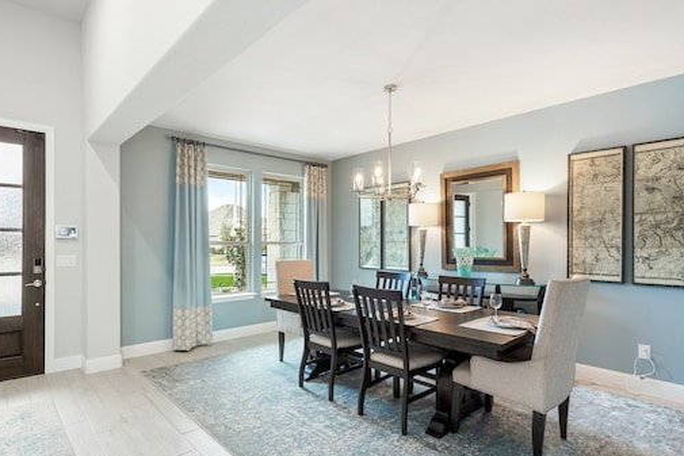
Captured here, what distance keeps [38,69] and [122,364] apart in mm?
2991

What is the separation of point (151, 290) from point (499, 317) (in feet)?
11.9

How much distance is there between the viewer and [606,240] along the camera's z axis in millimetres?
3653

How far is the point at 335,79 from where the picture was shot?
333cm

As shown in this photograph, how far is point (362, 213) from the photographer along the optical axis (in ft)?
19.2

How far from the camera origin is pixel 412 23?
2.57m

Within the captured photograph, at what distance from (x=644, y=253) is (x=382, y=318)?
245 centimetres

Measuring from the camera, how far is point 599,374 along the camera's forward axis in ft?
12.0

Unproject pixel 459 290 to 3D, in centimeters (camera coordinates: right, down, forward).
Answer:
(111, 61, 375)

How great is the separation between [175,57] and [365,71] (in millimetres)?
1674

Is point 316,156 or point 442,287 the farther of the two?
point 316,156

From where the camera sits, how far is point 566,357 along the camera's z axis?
7.86ft

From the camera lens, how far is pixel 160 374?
349 centimetres

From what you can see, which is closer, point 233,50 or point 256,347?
point 233,50

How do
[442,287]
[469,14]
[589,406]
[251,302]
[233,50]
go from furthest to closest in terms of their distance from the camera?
[251,302] > [442,287] > [589,406] > [469,14] > [233,50]

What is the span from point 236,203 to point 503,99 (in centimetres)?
340

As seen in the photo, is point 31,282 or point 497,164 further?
point 497,164

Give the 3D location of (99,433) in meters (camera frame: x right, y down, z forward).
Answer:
(-1.63, 1.39, 2.35)

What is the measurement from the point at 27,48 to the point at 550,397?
499 cm

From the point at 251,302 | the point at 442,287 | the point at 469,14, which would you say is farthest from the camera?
the point at 251,302

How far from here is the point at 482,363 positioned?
242 cm

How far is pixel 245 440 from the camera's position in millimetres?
2368

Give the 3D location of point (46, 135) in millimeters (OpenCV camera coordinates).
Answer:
(-2835, -881, 3430)
